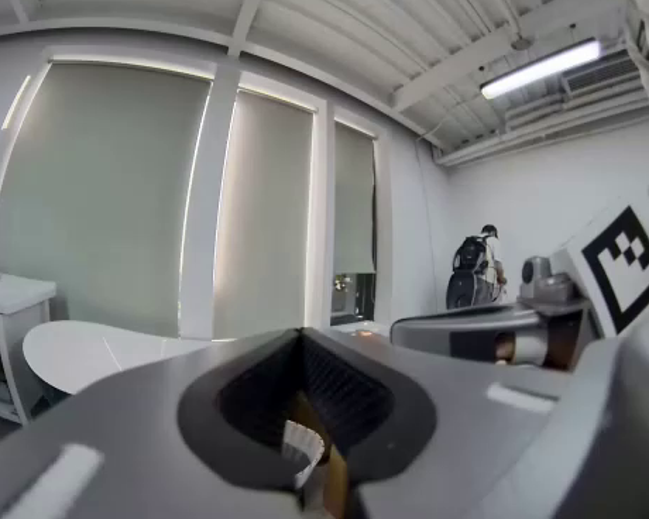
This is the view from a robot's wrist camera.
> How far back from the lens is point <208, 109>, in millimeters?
I'd say 1097 mm.
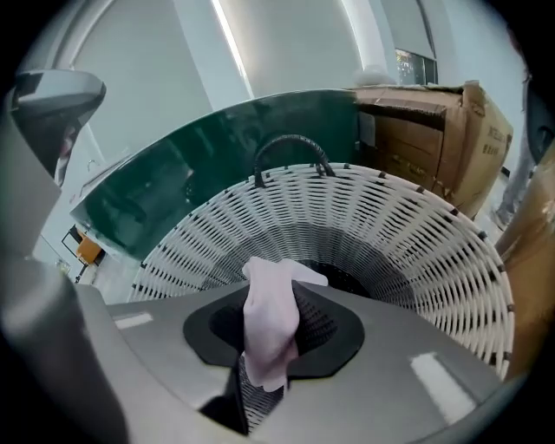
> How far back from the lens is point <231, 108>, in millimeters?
I'd say 144 mm.
